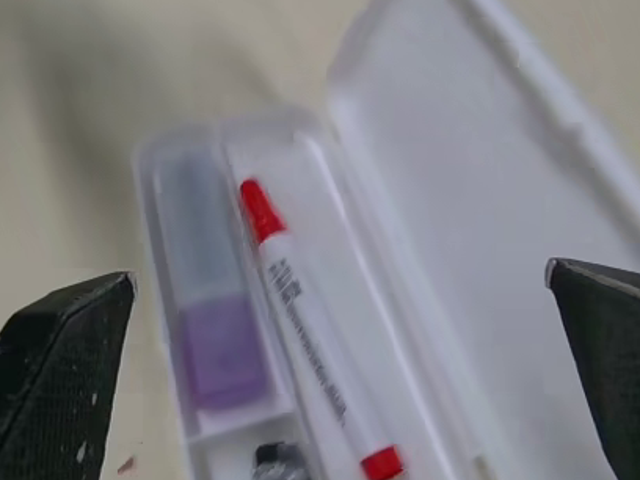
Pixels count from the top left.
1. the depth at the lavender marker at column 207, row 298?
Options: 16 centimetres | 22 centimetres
22 centimetres
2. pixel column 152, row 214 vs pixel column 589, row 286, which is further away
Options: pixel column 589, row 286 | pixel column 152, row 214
pixel column 152, row 214
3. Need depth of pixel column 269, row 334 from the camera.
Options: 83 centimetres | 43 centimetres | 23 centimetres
23 centimetres
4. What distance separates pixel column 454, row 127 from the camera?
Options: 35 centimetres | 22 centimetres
22 centimetres
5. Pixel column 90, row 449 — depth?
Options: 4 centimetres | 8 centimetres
8 centimetres
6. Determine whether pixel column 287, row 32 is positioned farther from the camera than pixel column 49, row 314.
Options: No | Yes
Yes
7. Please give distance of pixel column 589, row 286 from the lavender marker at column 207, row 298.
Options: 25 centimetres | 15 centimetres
15 centimetres
